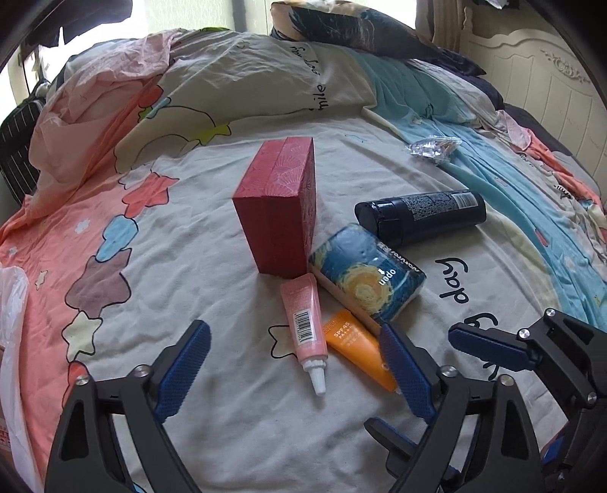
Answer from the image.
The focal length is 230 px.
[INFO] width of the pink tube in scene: 1.7 cm
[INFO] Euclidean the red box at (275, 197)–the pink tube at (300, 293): 6.2 cm
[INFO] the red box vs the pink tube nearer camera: The red box
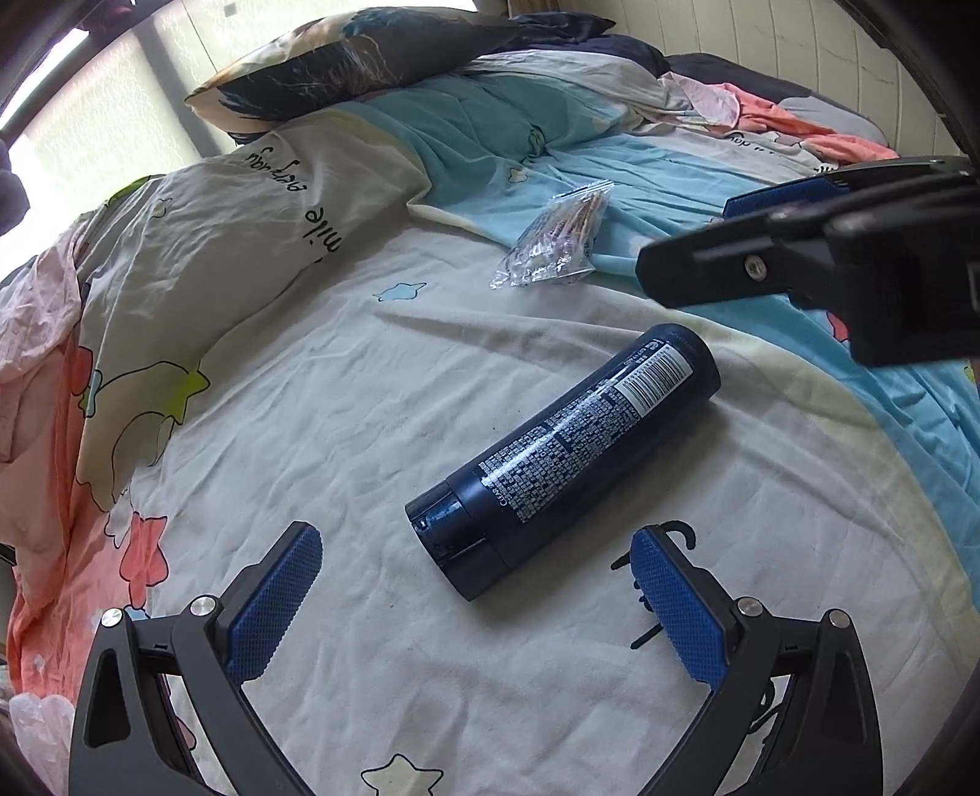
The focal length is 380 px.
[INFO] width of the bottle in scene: 3.7 cm
